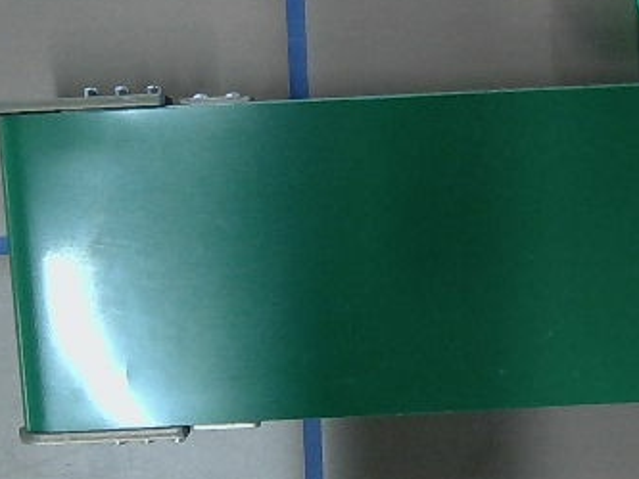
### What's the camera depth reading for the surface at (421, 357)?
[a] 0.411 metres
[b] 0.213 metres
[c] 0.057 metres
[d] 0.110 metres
[a] 0.411 metres

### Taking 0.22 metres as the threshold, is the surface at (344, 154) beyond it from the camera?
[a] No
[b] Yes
[b] Yes

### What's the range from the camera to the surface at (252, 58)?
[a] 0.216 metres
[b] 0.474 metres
[b] 0.474 metres

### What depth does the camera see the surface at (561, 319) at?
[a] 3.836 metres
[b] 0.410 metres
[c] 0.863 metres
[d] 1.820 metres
[b] 0.410 metres

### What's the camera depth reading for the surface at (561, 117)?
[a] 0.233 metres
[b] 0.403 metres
[b] 0.403 metres

